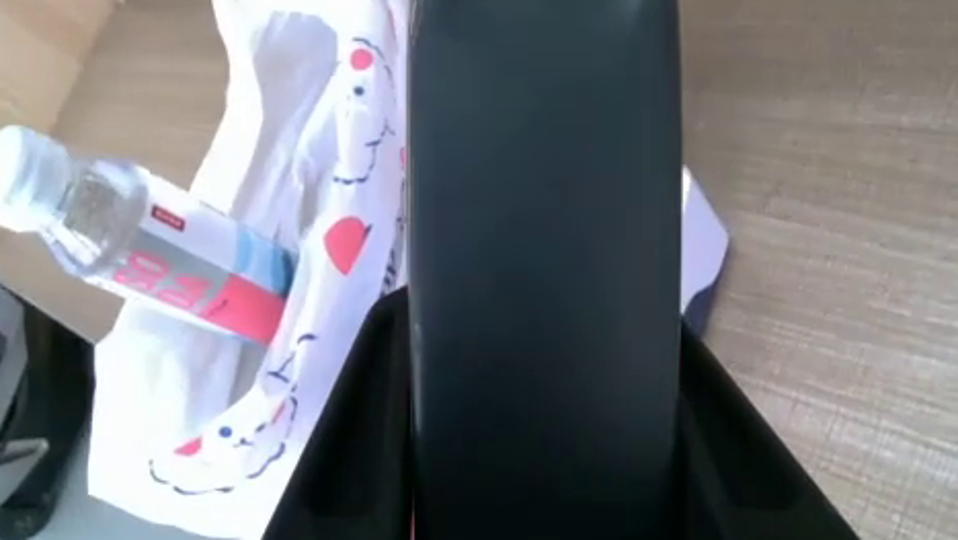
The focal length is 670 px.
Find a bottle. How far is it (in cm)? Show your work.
Location: (136, 237)
Opposite edges: (107, 288), (156, 177)
Apparent size = √((156 - 107)² + (288 - 177)²) = 121 px
Physical size ≈ 5.3 cm
Distance = focal length · physical size / apparent size = 670 · 5.3 / 121 = 29.3 cm
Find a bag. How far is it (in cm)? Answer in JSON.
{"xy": [318, 109], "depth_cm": 44.0}
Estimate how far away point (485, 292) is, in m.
0.08
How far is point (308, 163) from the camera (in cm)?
44.2
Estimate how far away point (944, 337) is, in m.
0.24
